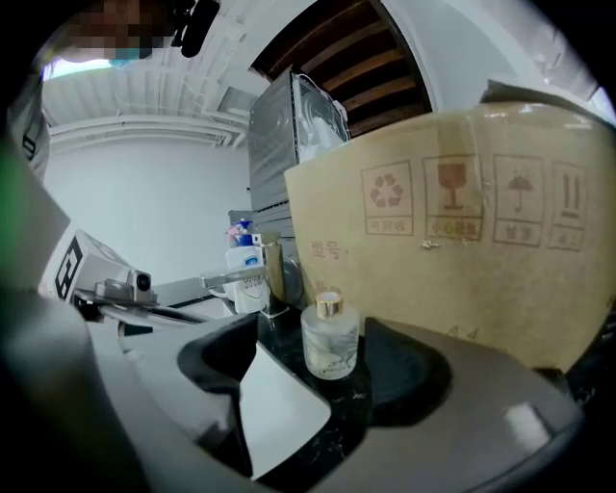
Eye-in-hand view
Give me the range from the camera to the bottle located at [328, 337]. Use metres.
Around 0.13m.
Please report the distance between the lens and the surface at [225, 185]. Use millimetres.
I'd estimate 1984mm.
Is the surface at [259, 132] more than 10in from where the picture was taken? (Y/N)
Y
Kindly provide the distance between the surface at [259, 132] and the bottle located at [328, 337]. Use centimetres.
About 109cm.
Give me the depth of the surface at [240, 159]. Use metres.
That's 2.14m.
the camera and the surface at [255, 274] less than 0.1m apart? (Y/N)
N
